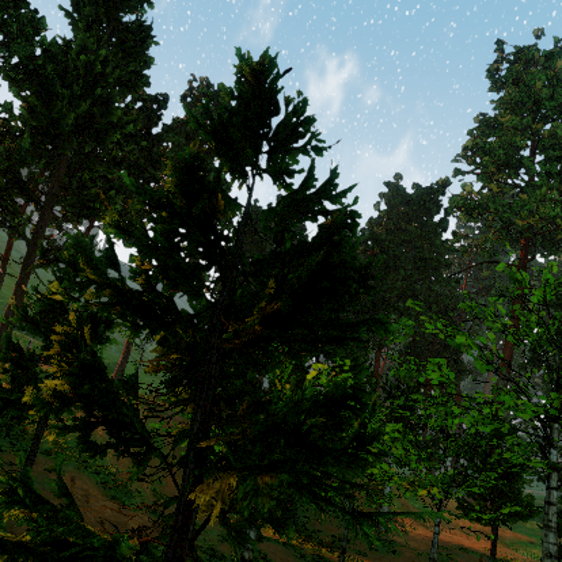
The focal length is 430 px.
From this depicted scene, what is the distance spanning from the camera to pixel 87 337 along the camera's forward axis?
4.81 metres

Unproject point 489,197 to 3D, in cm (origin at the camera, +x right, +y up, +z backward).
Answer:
(2284, 910, -5325)

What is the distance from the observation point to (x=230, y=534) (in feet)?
16.4

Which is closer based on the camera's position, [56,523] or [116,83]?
[56,523]

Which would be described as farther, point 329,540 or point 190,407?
point 329,540

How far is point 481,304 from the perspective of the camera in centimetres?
6979

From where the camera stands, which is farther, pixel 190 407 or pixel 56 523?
pixel 190 407

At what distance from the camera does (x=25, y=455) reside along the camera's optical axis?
15.6 meters

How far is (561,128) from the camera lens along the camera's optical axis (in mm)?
48375

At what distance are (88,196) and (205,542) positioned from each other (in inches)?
823

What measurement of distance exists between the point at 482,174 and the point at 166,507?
197 feet

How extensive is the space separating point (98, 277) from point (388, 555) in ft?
75.5

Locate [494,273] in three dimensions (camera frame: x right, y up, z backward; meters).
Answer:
(30.93, 0.72, -69.50)

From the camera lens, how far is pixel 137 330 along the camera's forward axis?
5588 mm

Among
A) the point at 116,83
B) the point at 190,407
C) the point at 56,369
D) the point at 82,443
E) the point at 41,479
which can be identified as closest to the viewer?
the point at 82,443

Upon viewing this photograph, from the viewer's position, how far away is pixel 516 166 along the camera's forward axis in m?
51.8

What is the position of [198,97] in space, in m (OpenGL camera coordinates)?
(-7.98, 16.96, -40.94)

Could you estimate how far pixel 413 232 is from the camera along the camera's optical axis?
5669 centimetres

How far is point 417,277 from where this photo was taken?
5811 centimetres

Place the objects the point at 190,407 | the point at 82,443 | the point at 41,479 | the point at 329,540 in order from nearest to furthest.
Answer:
the point at 82,443
the point at 190,407
the point at 41,479
the point at 329,540

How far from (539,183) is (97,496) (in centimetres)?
5072

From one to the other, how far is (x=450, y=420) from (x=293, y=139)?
54.2 feet

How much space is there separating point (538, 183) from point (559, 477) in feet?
99.6
